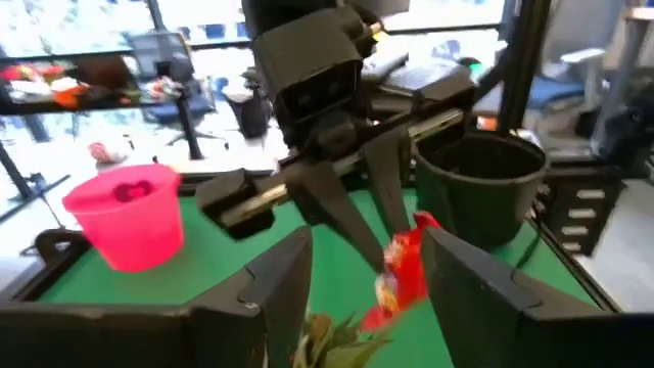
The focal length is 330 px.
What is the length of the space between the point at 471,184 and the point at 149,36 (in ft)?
9.709

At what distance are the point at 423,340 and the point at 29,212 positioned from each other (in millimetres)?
2878

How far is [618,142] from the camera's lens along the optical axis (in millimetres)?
614

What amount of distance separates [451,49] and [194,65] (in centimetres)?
238.3

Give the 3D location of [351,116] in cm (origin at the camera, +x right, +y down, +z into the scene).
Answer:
(1.3, -4.4, 20.6)

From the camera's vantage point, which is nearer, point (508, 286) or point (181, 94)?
point (508, 286)

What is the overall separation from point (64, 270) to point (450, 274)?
0.597 meters

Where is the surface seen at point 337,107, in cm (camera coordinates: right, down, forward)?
(0.5, -4.9, 20.4)

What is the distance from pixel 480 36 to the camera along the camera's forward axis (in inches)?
124.31

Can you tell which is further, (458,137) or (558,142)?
(558,142)

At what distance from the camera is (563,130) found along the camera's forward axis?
257.1 cm

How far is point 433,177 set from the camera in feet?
1.375

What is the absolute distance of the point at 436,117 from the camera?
0.716 feet

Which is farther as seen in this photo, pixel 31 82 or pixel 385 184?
pixel 31 82

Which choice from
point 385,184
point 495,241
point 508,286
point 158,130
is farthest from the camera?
point 158,130

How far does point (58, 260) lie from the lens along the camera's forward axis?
1.624ft

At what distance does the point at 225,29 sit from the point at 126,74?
1.422 m

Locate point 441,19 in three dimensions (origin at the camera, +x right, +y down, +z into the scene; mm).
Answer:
(1045, -1564, 3071)

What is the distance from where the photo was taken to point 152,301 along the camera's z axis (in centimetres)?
42.9

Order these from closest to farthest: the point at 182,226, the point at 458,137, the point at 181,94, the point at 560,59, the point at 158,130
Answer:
the point at 458,137, the point at 182,226, the point at 181,94, the point at 560,59, the point at 158,130

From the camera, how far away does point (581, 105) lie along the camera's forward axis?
7.079 feet

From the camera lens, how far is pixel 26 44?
282.4cm

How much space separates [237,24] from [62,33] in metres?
1.486
